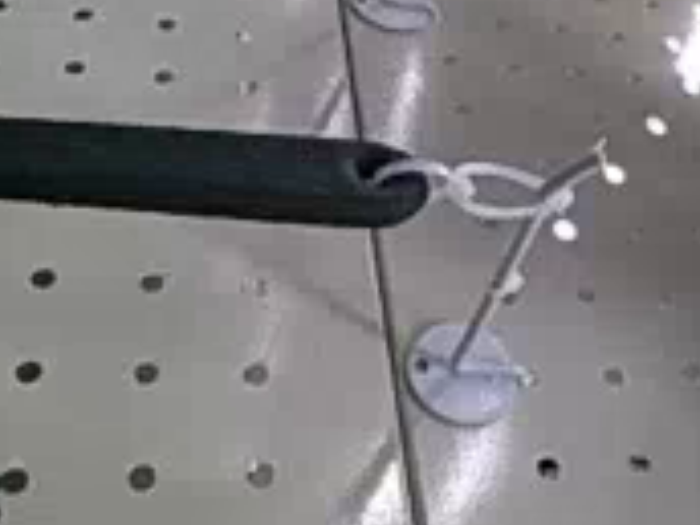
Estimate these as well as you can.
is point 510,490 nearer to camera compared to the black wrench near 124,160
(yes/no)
no
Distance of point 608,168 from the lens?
33.3 cm
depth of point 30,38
30.6 cm
